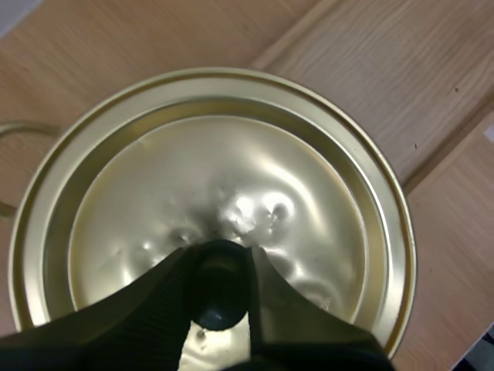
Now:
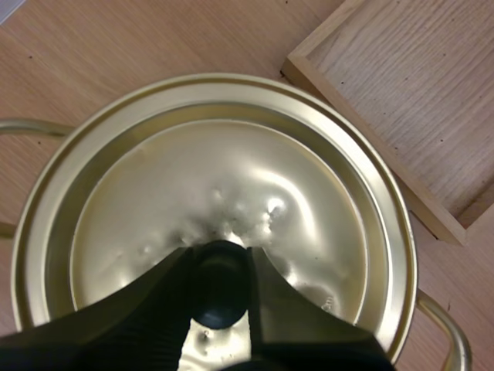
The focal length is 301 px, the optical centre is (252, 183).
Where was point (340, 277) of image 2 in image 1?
moved
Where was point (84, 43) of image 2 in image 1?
[74, 59]
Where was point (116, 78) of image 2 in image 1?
[101, 89]
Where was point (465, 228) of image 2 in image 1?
hidden
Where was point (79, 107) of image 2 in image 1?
[69, 113]
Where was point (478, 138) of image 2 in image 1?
[399, 142]
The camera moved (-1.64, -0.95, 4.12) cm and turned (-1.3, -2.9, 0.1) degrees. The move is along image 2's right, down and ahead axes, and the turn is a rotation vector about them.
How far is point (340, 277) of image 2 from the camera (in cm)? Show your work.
Same point in image 1: it moved, so can't triangulate
Estimated depth: about 14.2 cm
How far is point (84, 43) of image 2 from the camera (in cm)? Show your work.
Same point in image 1: (74, 59)
Lens distortion: small
With the camera's turn undone = (74, 59) rotated by (1.3, 2.9, -0.1) degrees = (92, 55)
Parallax in y = 55 - 43 = 12 px
Pixels from centre = 55 - 183 = -128 px
Depth = (focal length * move down - pixels from centre * move ahead) / parallax = (301 * (-0.95) - (-128) * 4.12) / 12 = (-285.95 - (-527.36)) / 12 = 241.41 / 12 = 20.1 cm
